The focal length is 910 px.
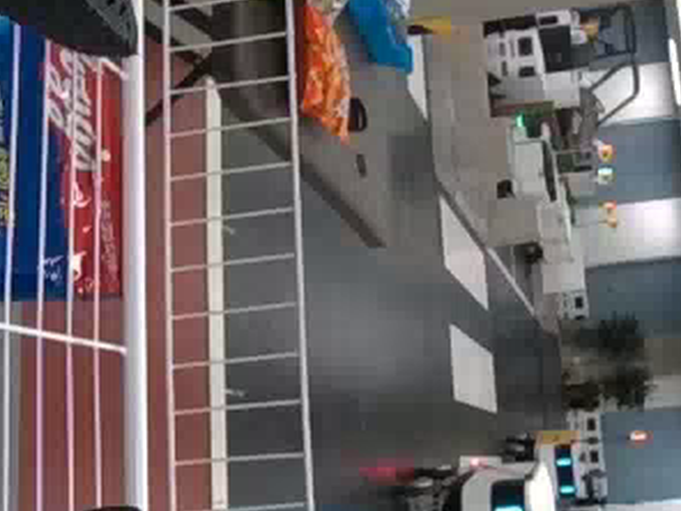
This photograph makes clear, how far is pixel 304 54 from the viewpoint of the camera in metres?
1.330

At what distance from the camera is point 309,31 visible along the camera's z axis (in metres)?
1.339

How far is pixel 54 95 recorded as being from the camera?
0.521 meters

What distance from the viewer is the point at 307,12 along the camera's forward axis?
1.339 m

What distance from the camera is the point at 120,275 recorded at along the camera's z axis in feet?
1.873

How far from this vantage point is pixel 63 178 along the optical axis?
52.2 cm

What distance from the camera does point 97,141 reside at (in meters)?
0.540

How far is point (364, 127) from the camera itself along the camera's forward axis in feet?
5.661

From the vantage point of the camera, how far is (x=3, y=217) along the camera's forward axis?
495 mm
